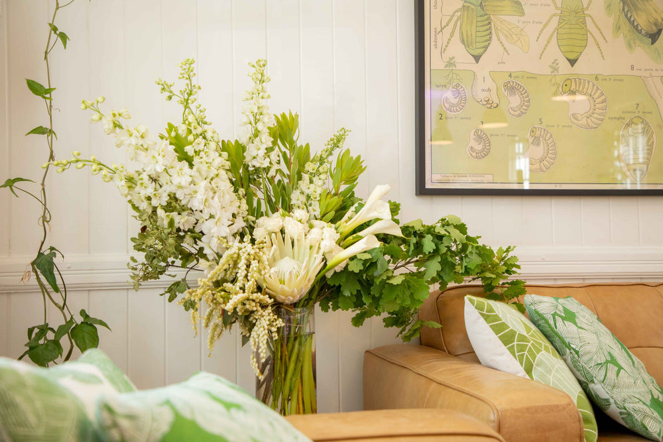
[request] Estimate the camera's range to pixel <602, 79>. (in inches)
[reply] 74.0
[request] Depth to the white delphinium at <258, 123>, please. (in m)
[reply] 1.340
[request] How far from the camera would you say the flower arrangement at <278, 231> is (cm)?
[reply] 129.6
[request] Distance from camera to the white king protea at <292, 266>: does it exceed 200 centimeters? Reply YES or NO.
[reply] NO
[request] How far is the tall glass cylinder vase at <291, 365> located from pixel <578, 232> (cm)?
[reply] 99.8
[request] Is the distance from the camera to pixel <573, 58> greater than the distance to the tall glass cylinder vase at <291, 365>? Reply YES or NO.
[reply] YES
